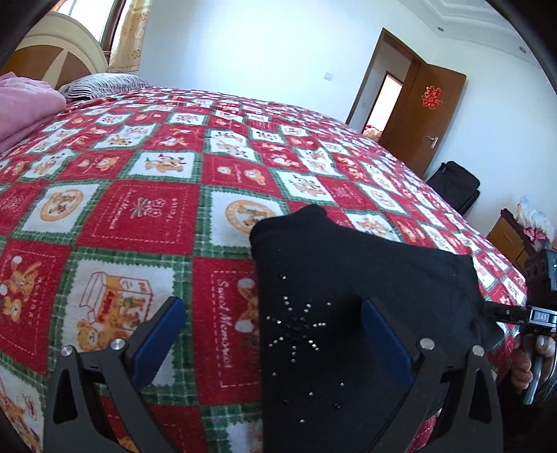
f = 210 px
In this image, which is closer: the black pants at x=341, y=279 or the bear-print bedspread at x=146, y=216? the black pants
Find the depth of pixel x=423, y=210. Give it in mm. 423 millimetres
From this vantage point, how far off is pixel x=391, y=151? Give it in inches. 98 inches
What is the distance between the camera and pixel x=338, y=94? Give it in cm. 199 centimetres
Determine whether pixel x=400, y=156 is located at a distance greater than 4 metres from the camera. no
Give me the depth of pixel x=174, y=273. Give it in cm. 13 centimetres
